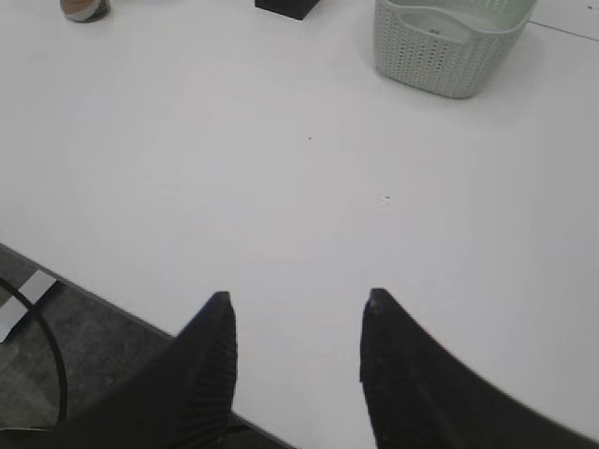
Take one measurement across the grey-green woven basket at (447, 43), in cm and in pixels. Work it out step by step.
Actual size ≈ 13.7 cm
Edges: (373, 49), (511, 49)
Size in the image = 511 - 373 = 138 px
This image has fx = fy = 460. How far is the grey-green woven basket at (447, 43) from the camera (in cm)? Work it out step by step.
Distance from the camera = focal length × actual size / size in the image = 460 × 13.7 / 138 = 45.7 cm
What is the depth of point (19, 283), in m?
1.131
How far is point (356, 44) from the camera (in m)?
0.568
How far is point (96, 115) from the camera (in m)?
0.478
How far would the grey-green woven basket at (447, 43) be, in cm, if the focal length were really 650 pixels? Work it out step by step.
Distance from the camera = focal length × actual size / size in the image = 650 × 13.7 / 138 = 64.5 cm
